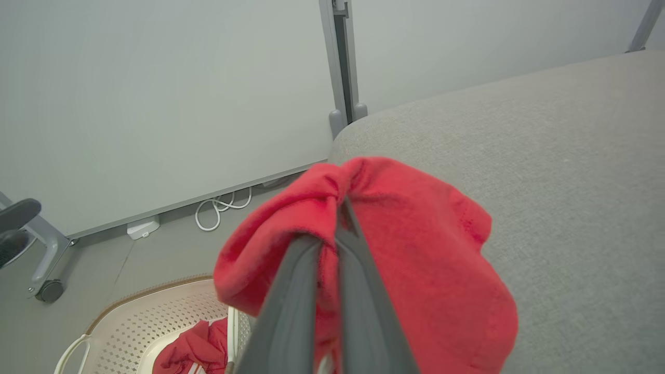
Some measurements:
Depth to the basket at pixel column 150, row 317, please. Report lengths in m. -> I'd estimate 0.513 m.
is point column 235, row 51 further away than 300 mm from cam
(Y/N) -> Y.
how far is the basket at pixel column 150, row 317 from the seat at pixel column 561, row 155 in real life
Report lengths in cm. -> 74.2 cm or so.
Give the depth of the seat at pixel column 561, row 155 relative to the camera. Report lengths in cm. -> Close to 27.4 cm.
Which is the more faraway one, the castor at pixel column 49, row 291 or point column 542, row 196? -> That's the castor at pixel column 49, row 291.
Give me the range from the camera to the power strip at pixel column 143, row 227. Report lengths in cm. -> I'd say 82.3 cm.
